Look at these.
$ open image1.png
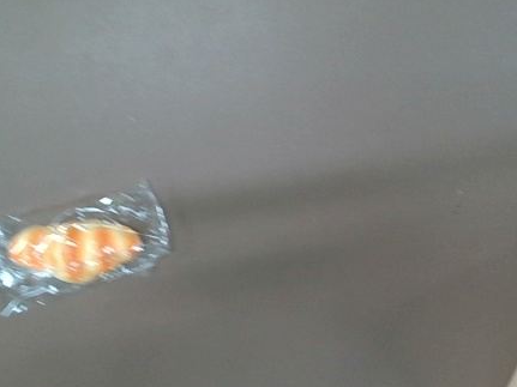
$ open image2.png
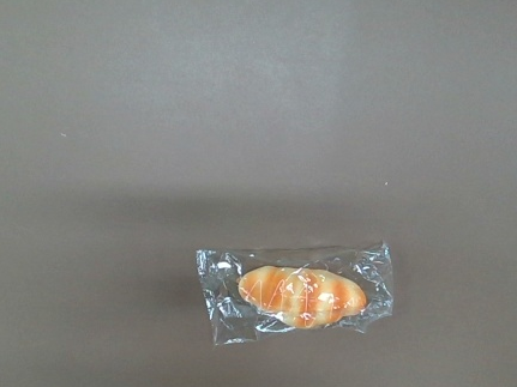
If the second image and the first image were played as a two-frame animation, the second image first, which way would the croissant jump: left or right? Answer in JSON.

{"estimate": "left"}

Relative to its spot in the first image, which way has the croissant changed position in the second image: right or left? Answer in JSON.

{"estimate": "right"}

